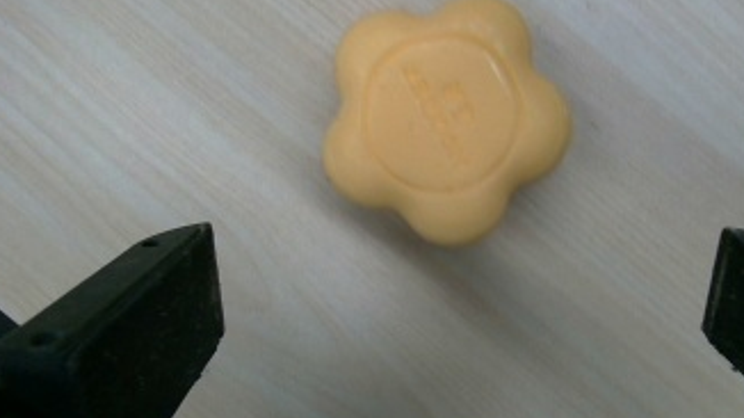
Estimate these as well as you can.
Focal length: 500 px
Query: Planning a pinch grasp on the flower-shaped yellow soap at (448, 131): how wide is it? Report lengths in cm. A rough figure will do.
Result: 6 centimetres
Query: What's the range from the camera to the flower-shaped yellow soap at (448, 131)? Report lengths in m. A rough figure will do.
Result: 0.13 metres
